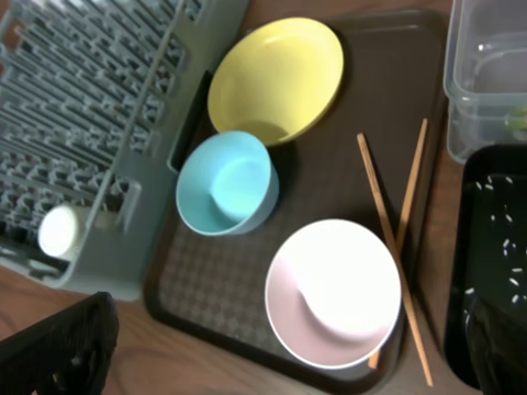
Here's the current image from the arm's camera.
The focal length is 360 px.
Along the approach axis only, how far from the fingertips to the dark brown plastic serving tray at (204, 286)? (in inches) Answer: about 9.9 inches
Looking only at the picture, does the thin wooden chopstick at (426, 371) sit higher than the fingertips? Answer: no
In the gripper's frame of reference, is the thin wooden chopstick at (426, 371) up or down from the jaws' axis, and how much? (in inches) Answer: 6.9 inches down
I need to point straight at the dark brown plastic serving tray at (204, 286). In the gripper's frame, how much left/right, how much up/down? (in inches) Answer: 3.8 inches to the left, 7.5 inches down
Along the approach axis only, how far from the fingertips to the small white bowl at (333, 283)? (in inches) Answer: about 8.0 inches
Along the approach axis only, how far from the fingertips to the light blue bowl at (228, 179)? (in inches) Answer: about 13.1 inches
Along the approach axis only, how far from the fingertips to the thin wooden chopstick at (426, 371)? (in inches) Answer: about 5.1 inches
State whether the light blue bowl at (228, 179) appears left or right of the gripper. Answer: left
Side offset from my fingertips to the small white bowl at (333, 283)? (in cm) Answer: 4.2 centimetres to the right
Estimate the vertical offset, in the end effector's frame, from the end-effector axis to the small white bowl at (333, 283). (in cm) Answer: 14.6 centimetres down
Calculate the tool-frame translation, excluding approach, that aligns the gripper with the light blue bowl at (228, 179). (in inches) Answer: 2.9 inches to the left, 3.6 inches down
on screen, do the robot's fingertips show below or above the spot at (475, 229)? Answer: below
